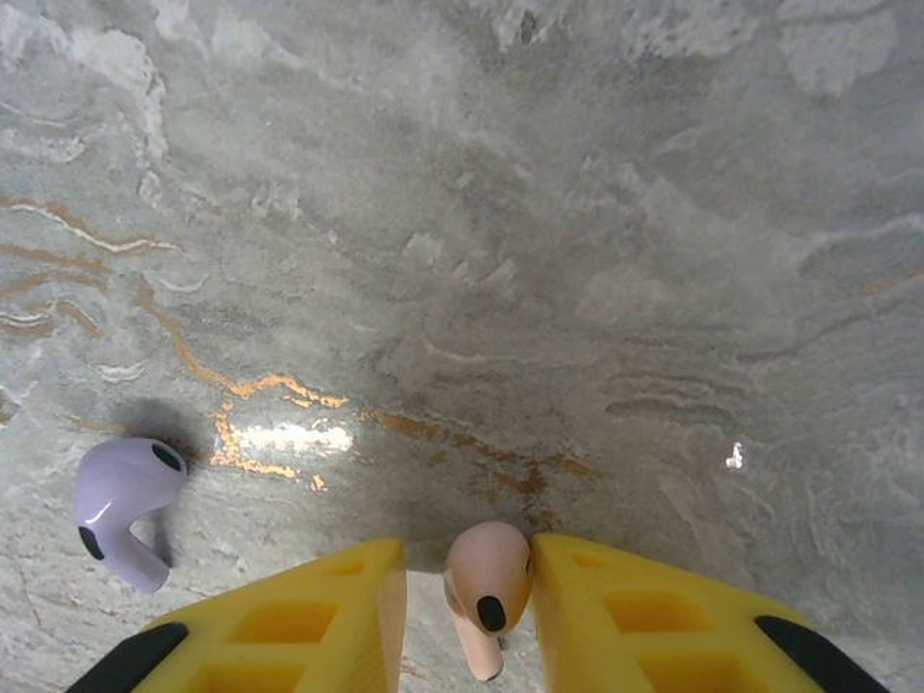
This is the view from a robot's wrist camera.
As a diptych made by cutting this image in two, which panel shows the lilac earbud at pixel (127, 508), right or left?
Answer: left
If the picture were rotated 90 degrees to the right, would the lilac earbud at pixel (127, 508) sit above or below the pale pink earbud at pixel (487, 585)?
Answer: above
